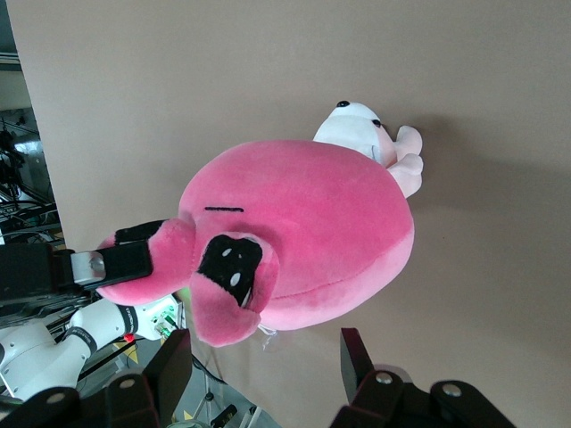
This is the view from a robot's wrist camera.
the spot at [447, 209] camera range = 47.9 cm
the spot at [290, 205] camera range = 20.9 cm
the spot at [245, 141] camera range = 66.4 cm
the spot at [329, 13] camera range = 49.7 cm
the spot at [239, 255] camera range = 17.8 cm
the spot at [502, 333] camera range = 48.3 cm
